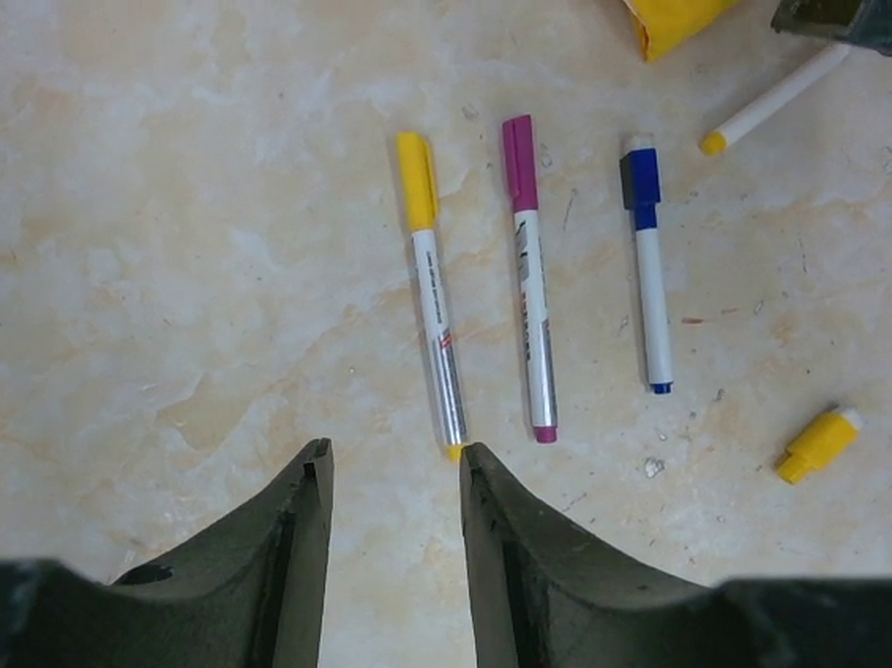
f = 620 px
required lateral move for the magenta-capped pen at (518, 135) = right
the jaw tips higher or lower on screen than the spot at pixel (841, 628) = higher
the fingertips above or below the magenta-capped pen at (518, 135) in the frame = below
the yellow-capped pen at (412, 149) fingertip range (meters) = 0.16
